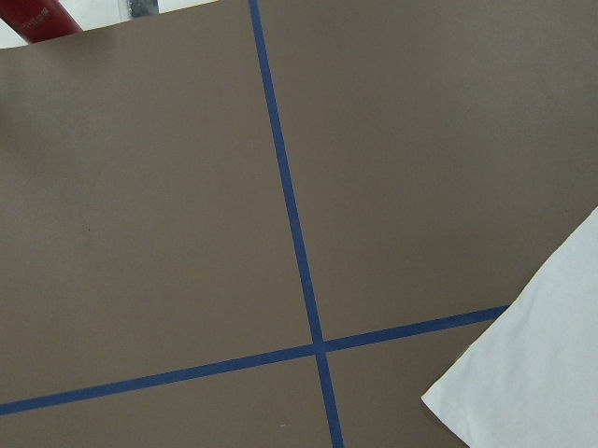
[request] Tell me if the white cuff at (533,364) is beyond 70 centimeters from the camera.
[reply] No
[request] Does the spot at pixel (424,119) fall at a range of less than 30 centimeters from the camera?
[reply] No
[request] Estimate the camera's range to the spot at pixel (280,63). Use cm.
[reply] 46.0 centimeters
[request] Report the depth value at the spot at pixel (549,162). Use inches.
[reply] 16.7 inches
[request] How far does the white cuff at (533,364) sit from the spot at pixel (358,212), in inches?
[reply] 8.1 inches
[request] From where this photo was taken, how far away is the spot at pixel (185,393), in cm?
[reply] 39.1 centimeters
